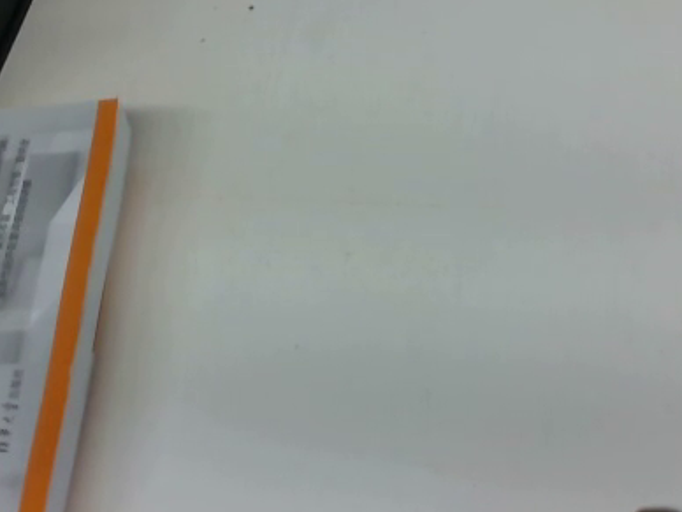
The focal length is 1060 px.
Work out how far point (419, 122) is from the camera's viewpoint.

roughly 41.8 cm

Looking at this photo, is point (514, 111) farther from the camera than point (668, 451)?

yes

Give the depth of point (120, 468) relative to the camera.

roughly 34.2 cm

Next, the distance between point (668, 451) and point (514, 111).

roughly 14.7 cm

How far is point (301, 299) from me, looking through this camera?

roughly 37.4 cm

